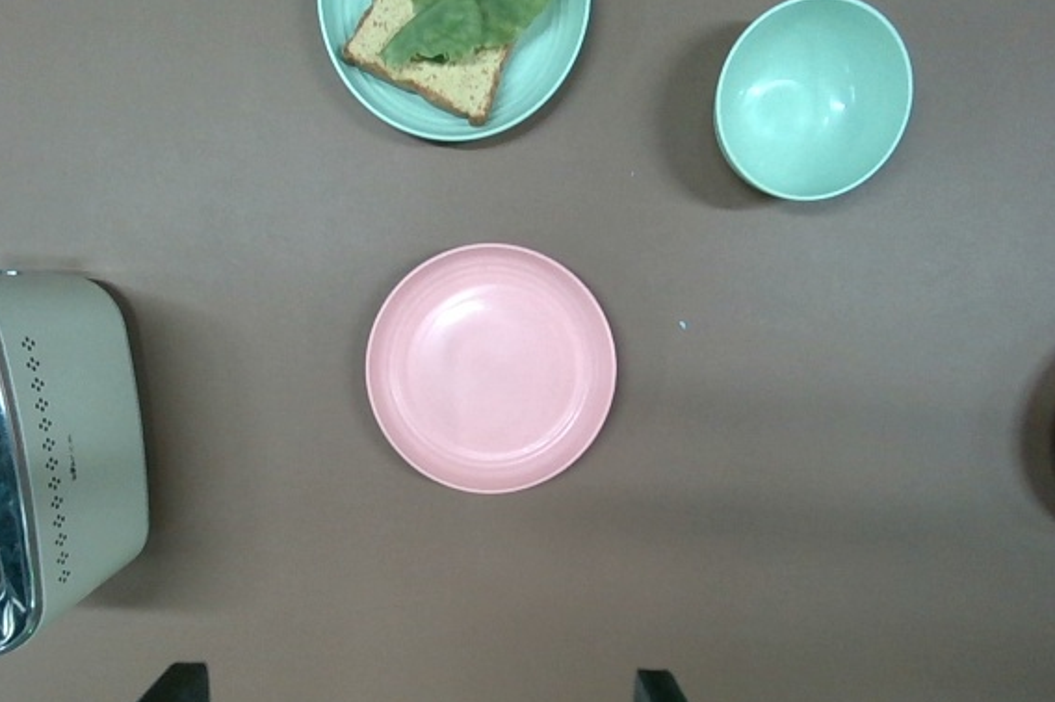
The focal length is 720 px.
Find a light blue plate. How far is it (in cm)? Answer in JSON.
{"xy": [543, 58], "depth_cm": 53.2}
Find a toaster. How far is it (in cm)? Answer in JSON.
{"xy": [6, 476], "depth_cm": 44.1}
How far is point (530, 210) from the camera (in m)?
0.567
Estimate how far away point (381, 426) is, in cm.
60.4
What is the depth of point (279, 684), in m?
0.652
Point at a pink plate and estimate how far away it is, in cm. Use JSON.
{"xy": [489, 346], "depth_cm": 58.6}
